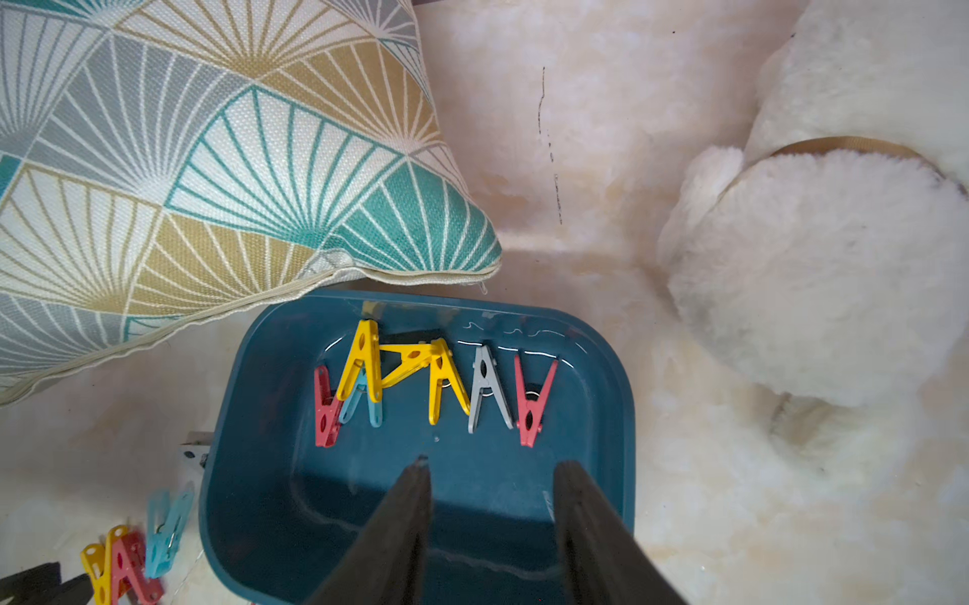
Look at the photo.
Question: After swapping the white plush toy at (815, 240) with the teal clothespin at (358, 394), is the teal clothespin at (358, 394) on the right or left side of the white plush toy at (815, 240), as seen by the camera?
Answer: Right

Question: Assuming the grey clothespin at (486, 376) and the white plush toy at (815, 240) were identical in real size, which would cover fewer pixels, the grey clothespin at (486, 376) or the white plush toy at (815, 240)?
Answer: The grey clothespin

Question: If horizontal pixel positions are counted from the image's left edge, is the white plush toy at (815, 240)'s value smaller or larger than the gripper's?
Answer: Larger

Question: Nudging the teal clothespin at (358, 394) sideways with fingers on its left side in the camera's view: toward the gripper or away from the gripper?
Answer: Toward the gripper

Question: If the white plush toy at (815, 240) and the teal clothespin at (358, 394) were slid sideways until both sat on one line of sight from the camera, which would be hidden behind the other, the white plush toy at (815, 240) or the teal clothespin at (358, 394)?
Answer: The teal clothespin

